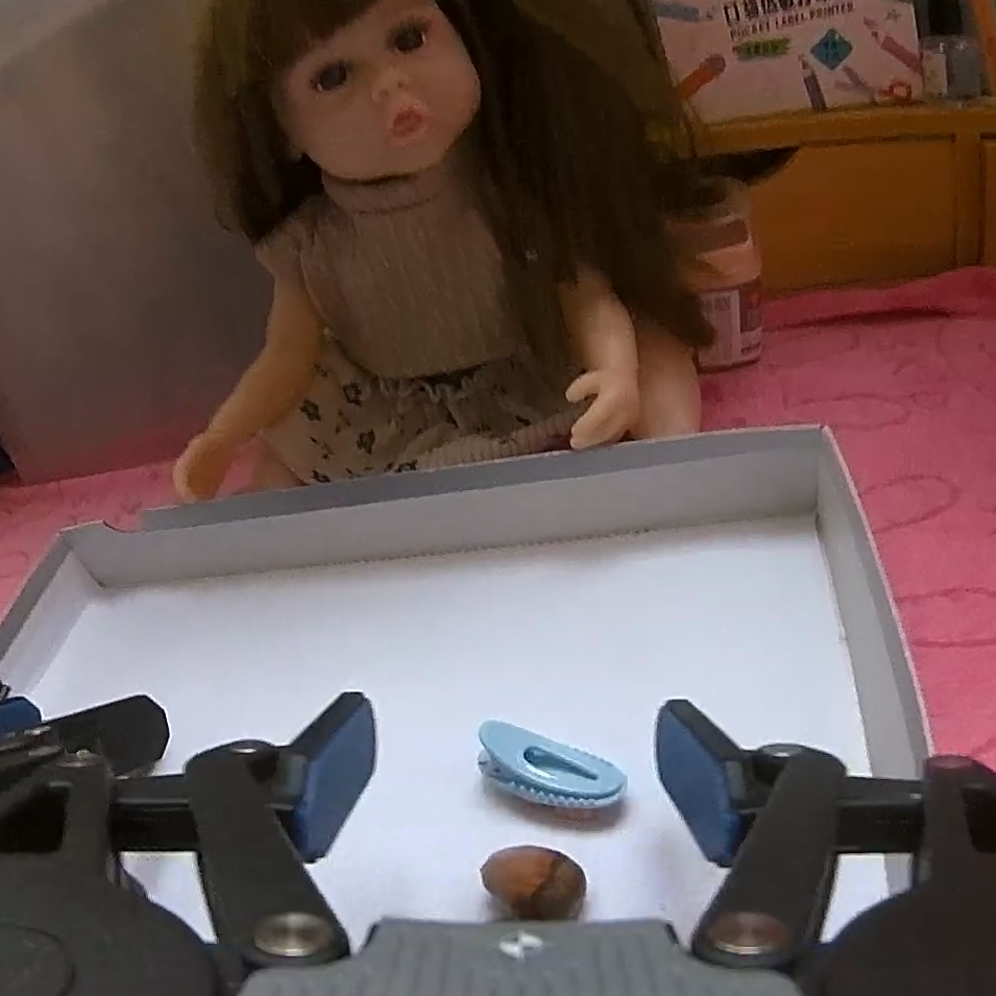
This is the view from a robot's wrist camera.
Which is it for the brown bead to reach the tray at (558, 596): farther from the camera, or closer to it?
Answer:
farther
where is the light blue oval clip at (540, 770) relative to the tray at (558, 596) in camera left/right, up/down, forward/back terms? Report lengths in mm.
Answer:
left 7, down 39, back 54
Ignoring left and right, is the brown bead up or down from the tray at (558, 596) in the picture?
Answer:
down
